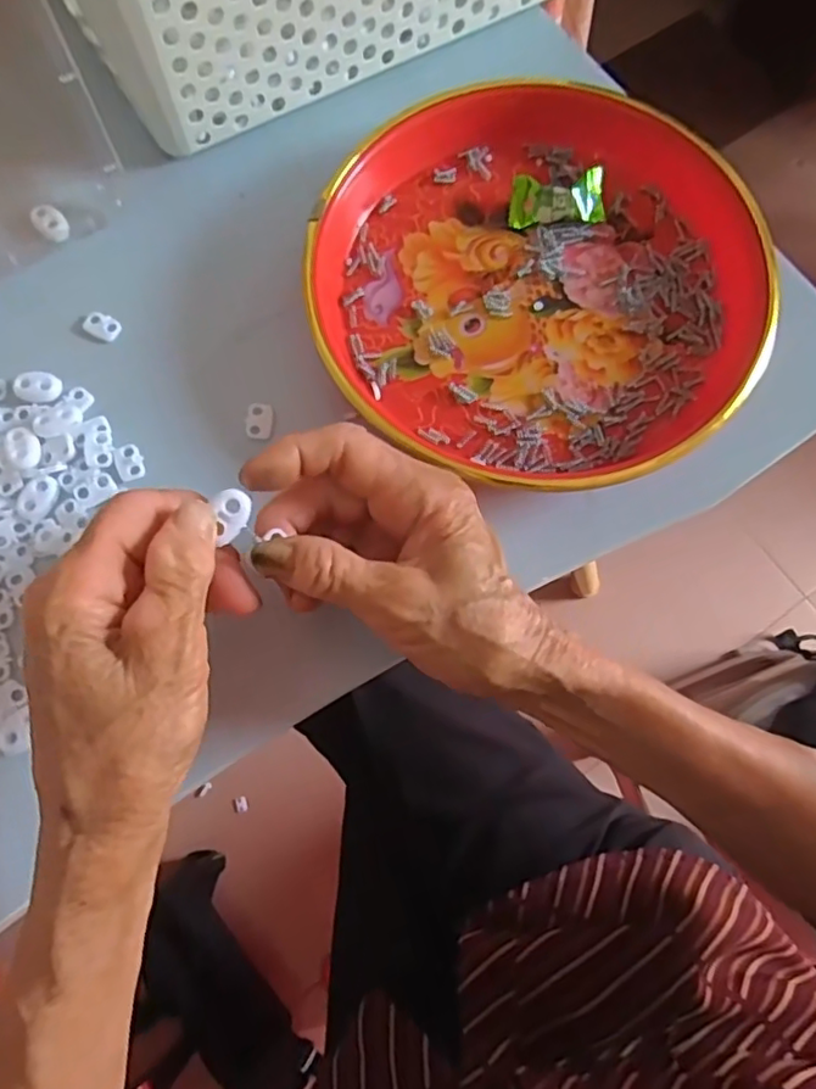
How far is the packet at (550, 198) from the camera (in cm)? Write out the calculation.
Edges: (508, 204), (603, 194)
Real size: about 4.9 cm
Size in pixels = sqrt((603 - 508)^2 + (204 - 194)^2) = 96 px
Focal length: about 690 px
Depth = focal length * real size / size in pixels = 690 * 4.9 / 96 = 35.2 cm
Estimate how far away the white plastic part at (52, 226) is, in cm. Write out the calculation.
Edges: (35, 206), (67, 240)
Real size: about 2.4 cm
Size in pixels = sqrt((67 - 35)^2 + (240 - 206)^2) = 47 px
Depth = focal length * real size / size in pixels = 690 * 2.4 / 47 = 35.2 cm
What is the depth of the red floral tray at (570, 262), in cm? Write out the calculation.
Edges: (304, 286), (777, 286)
Real size: about 23.4 cm
Size in pixels = 777 - 304 = 473 px
Depth = focal length * real size / size in pixels = 690 * 23.4 / 473 = 34.1 cm
